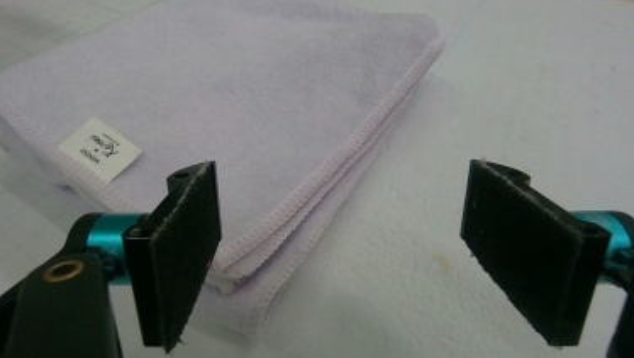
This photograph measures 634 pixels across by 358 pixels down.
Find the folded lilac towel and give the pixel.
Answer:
[224,95]

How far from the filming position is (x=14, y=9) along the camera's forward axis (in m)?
0.314

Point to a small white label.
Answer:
(99, 148)

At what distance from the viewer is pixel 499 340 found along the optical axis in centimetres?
14.0

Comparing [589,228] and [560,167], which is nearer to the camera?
[589,228]

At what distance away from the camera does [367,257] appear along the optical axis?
0.161 metres

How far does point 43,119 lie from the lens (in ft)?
0.524

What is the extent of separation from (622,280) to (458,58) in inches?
8.57

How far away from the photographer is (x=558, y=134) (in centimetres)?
20.9

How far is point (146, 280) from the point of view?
6.5 cm

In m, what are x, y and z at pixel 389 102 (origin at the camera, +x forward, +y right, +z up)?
(0.179, 0.035, 0.037)

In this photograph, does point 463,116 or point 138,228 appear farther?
point 463,116

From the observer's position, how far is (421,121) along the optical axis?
21.6 cm

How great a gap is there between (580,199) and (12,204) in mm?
280

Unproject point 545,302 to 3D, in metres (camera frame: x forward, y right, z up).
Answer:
(0.075, 0.045, -0.025)

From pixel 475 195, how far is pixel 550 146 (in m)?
0.138

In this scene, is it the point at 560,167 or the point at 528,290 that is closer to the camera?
the point at 528,290

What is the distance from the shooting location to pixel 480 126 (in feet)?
0.699

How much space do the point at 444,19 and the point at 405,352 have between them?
25.3cm
